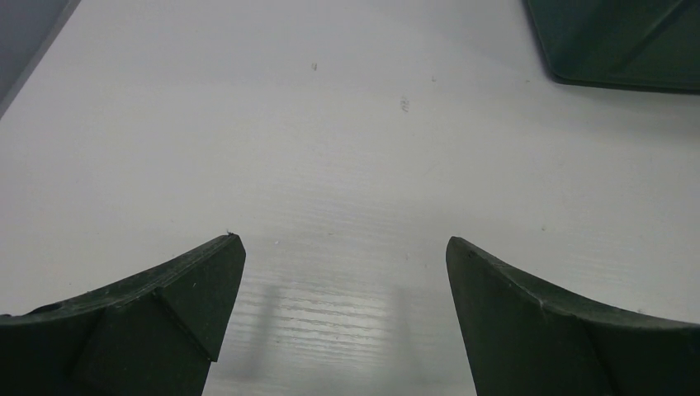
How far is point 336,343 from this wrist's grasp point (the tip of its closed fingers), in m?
0.071

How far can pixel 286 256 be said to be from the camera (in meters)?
0.208

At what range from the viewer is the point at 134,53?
267mm

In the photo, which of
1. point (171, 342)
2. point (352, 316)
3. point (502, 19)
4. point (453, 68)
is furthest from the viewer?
point (502, 19)

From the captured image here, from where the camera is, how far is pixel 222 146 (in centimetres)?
23.7

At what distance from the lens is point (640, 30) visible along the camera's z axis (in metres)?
0.227

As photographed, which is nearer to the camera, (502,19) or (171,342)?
(171,342)

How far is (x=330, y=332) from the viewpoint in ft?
0.630

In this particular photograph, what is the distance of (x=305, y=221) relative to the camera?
218 millimetres

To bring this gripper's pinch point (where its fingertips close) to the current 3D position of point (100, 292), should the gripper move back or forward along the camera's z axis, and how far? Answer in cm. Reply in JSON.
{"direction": "back", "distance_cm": 6.3}

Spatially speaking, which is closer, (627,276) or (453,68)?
(627,276)

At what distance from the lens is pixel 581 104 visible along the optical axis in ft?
0.901

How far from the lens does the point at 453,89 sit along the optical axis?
272 mm

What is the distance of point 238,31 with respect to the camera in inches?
11.17

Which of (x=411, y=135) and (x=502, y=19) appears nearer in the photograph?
(x=411, y=135)

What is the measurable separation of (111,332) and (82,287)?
0.522 ft

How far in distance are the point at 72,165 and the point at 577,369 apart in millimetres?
277

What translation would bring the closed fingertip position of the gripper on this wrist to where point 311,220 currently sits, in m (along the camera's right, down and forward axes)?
(-0.022, -0.005, 0.069)

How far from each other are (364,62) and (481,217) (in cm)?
14.8

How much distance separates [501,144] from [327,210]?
0.133 meters

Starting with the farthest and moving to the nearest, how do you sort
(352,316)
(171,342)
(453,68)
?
1. (453,68)
2. (352,316)
3. (171,342)

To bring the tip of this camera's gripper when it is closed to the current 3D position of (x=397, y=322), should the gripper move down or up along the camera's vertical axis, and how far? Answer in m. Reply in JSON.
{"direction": "down", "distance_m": 0.050}

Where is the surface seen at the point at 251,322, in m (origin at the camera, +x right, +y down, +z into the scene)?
(-0.056, 0.064, 0.191)

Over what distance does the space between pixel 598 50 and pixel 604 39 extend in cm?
1.0

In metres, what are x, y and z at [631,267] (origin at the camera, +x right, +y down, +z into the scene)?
(0.171, 0.041, 0.219)

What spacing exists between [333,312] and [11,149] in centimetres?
23.0

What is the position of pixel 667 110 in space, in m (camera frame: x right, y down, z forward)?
(0.245, -0.072, 0.278)
